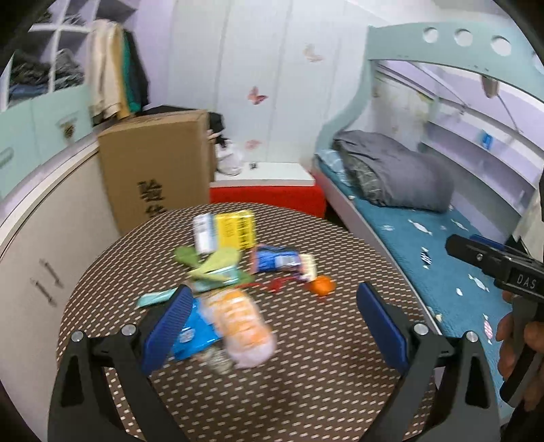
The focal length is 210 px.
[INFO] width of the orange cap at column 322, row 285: 3 centimeters.
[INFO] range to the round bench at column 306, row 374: 19 centimeters.
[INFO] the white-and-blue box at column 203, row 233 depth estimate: 31 centimeters.
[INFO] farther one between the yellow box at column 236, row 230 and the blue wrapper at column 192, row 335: The yellow box.
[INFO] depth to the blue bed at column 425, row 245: 87 centimeters.
